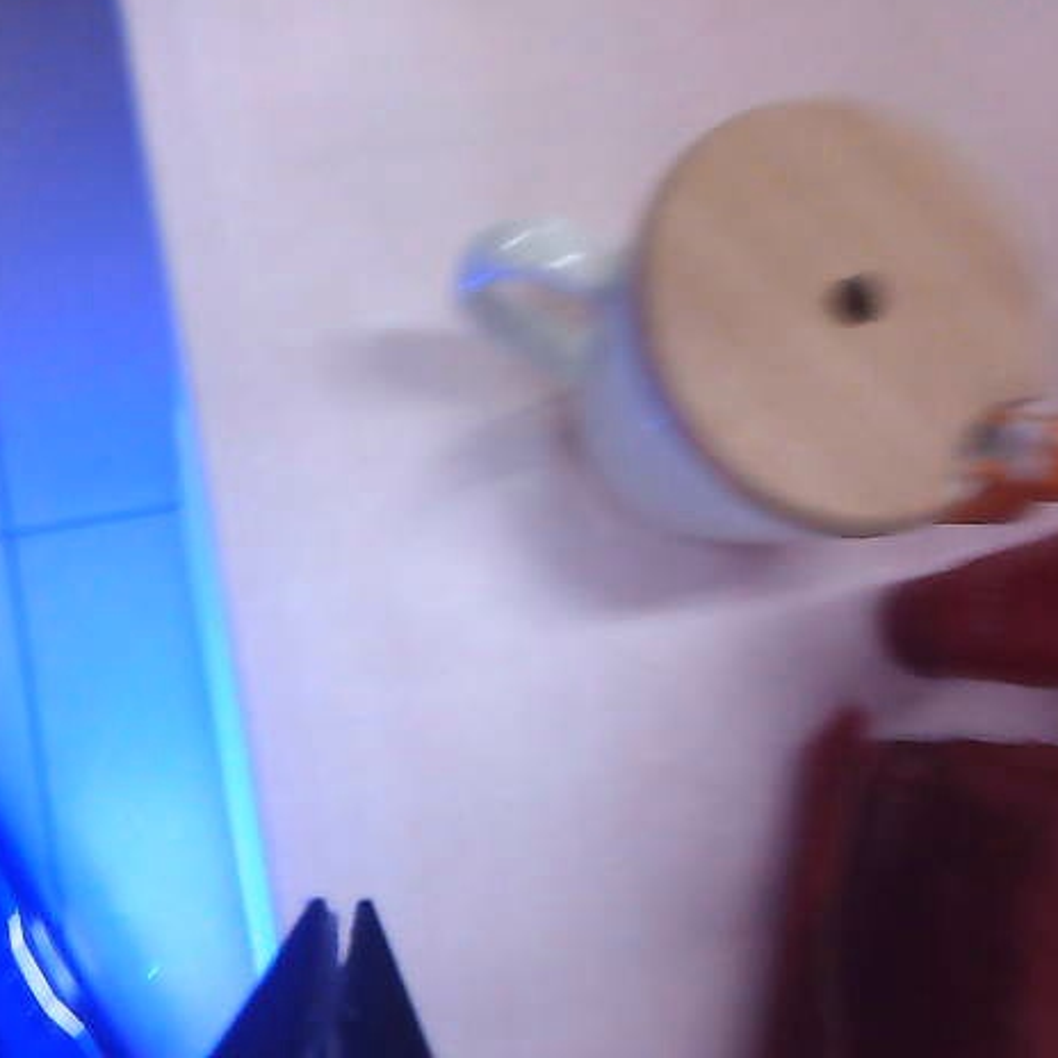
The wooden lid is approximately 91mm in width.
